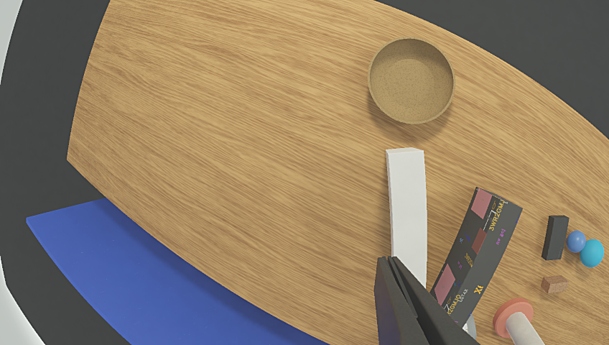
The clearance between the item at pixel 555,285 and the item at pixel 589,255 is 0.05 m.
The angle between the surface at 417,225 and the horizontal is 0 deg.
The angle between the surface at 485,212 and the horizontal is 90 deg.
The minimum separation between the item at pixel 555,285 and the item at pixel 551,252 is 0.05 m.
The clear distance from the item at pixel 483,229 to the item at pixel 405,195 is 0.04 m.
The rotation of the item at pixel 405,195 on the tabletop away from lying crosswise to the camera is 84 deg.
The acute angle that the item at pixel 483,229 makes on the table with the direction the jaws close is 72 deg.
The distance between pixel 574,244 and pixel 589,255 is 0.05 m.
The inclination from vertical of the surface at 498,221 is 90 deg.
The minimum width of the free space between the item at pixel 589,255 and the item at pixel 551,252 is 0.05 m.
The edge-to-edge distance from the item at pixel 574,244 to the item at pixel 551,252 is 0.01 m.
